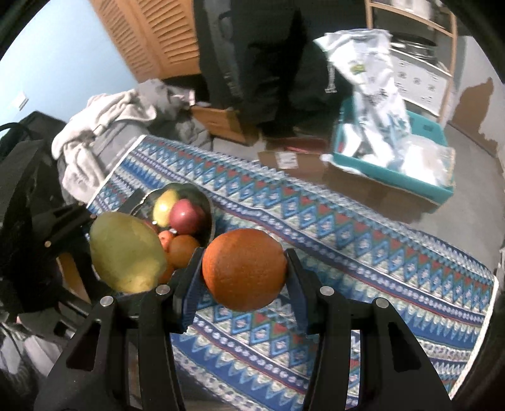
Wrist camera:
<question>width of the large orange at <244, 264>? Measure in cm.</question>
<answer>4.3 cm or so.</answer>
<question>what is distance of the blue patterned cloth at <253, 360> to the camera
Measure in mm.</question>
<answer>Roughly 230 mm from the viewpoint.</answer>
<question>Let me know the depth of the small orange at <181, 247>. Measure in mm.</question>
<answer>Around 308 mm.</answer>
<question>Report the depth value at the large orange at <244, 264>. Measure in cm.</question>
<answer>Roughly 8.8 cm.</answer>
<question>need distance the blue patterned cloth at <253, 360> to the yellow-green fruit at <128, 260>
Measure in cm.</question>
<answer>Roughly 24.5 cm.</answer>
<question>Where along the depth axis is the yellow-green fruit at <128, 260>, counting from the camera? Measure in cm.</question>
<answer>Roughly 12.5 cm from the viewpoint.</answer>
